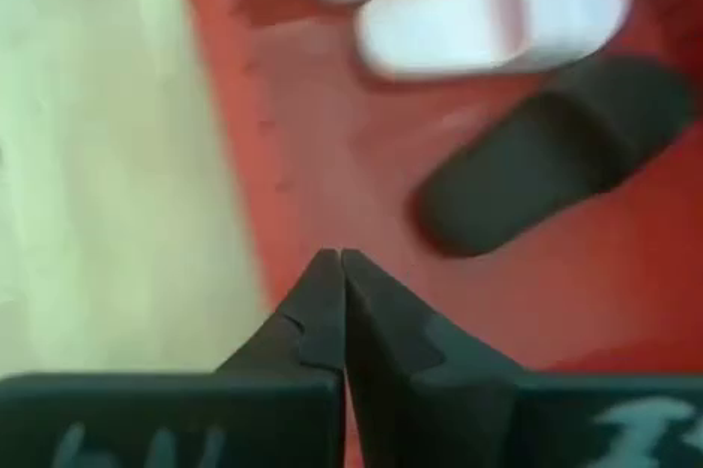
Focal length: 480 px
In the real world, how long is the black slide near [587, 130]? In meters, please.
about 0.256 m
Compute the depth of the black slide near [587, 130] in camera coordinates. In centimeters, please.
about 39.6 cm
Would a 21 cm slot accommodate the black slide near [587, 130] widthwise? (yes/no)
yes
